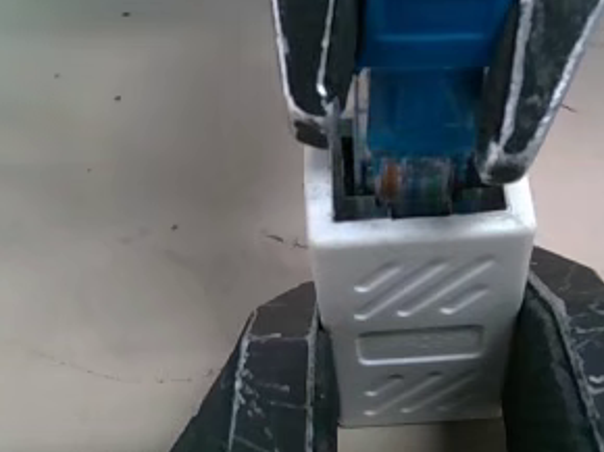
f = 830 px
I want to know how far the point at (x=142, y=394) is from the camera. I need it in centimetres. Approximately 9.7 centimetres.
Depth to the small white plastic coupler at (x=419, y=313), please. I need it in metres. Depth: 0.080 metres.
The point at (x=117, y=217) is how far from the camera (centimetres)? I'd say 11.5 centimetres.
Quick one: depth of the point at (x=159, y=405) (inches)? It's about 3.8 inches away.
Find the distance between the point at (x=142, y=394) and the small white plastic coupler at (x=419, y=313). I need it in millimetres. About 36 millimetres.
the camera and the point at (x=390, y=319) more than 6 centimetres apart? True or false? true
